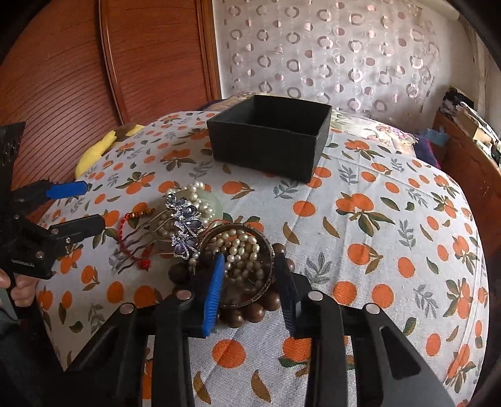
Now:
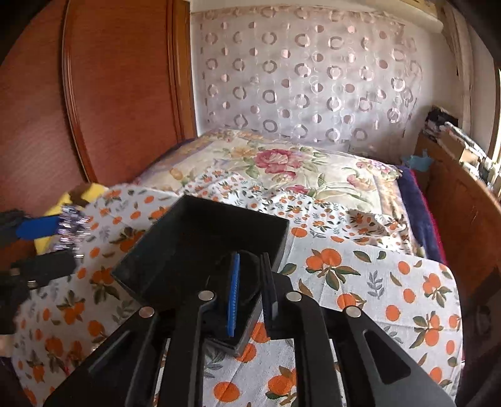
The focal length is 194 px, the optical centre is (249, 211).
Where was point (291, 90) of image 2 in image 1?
[314, 60]
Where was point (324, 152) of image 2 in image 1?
[347, 115]
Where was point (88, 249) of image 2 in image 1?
[154, 146]
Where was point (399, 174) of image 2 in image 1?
[416, 141]
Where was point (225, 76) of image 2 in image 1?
[249, 46]
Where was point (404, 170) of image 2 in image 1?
[420, 138]
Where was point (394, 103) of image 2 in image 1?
[412, 79]
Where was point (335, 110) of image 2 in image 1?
[356, 81]
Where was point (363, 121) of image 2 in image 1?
[383, 94]
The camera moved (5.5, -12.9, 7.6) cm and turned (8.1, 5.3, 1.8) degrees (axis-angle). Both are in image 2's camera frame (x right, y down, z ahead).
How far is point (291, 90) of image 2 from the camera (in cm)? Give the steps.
In image 1: (314, 60)
Lens distortion: too large to triangulate
Depth ≈ 157.9 cm
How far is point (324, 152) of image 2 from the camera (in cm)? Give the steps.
In image 1: (347, 115)
Lens distortion: too large to triangulate
Depth ≈ 111.0 cm
